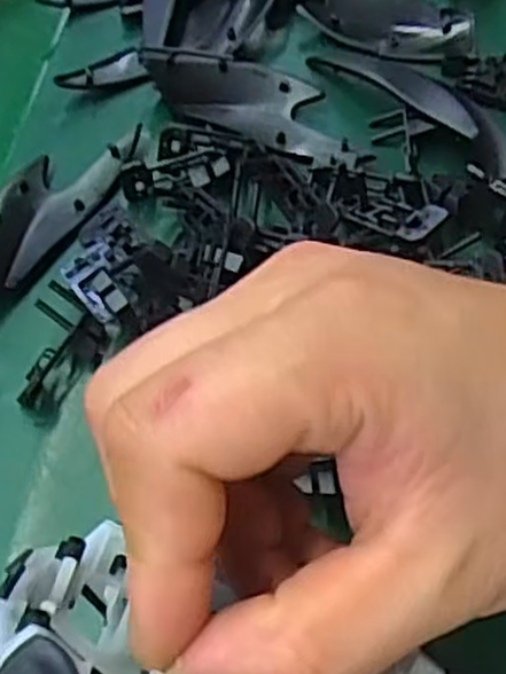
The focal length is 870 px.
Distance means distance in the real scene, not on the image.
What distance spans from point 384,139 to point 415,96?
0.02 metres

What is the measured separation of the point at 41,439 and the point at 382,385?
6.76 inches

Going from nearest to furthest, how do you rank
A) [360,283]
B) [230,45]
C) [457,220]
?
1. [360,283]
2. [457,220]
3. [230,45]

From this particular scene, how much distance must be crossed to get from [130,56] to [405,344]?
25.4 centimetres

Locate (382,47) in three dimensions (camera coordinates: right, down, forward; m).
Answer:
(0.055, -0.121, 0.385)

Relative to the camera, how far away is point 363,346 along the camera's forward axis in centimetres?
15.9

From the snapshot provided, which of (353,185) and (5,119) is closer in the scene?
(353,185)

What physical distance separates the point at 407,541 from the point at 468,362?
37 millimetres

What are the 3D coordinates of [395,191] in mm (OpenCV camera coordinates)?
(53, -53, 333)

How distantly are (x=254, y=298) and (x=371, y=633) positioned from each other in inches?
2.80

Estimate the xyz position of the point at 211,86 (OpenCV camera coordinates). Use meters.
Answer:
(-0.017, -0.101, 0.368)

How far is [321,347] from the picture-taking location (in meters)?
0.16

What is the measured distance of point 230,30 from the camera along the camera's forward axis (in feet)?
1.24

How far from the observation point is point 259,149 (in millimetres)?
351

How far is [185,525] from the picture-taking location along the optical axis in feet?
0.51

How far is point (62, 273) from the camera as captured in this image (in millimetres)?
323

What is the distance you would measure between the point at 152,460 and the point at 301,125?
0.794 feet

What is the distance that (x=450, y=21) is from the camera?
0.38 m

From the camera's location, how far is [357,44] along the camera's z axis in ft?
1.26

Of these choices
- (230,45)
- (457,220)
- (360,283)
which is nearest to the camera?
(360,283)

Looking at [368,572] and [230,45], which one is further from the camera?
[230,45]

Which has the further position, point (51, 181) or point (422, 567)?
point (51, 181)

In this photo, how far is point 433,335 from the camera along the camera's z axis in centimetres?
16.4
